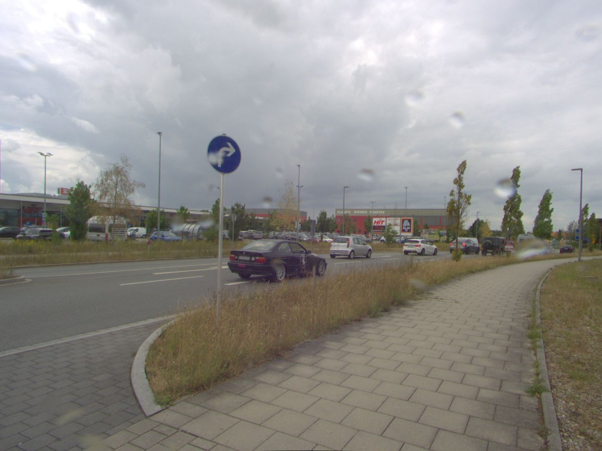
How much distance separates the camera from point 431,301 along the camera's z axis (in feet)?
28.3

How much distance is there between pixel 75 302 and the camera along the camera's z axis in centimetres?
778

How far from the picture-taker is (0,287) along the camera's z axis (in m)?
9.08

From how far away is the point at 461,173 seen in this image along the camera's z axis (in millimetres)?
20078

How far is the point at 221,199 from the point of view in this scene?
58.3m

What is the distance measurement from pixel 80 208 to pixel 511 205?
3387cm

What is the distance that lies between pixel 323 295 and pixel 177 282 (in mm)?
4716

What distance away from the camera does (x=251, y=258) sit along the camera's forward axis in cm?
1134

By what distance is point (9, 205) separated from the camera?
205 ft

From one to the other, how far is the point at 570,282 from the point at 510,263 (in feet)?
39.9

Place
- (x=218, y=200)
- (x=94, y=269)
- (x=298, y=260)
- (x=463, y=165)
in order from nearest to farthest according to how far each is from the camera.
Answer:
(x=298, y=260) < (x=94, y=269) < (x=463, y=165) < (x=218, y=200)

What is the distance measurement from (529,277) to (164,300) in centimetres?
1414

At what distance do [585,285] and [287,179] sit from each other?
1211 inches

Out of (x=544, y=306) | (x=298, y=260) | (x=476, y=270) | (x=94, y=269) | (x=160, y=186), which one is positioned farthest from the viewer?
(x=160, y=186)

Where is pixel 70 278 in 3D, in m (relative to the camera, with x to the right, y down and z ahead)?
(-6.83, 1.52, 10.99)

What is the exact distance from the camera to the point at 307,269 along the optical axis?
10.6 meters

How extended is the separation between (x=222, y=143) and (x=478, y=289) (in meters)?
8.86

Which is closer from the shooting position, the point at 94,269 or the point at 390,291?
the point at 390,291

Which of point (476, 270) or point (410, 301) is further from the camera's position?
point (476, 270)

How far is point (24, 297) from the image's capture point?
26.6ft

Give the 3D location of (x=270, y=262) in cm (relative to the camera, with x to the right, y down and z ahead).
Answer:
(-96, 113, 1152)

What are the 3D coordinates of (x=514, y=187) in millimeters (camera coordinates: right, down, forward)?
(17177, -2934, 29568)

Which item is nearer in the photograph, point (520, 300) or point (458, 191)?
point (520, 300)
